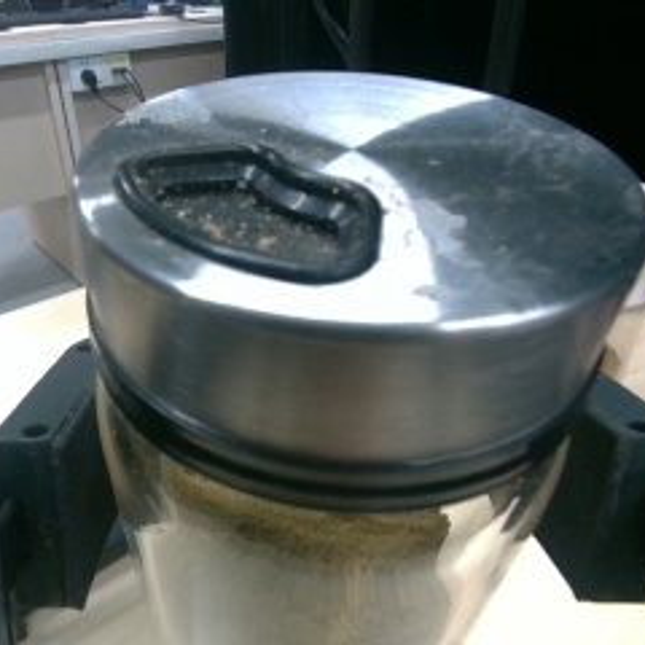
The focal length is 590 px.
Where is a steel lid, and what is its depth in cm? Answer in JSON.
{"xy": [353, 253], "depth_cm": 5.3}
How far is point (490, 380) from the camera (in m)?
0.05
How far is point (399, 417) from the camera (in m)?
0.05
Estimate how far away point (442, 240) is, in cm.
5.5
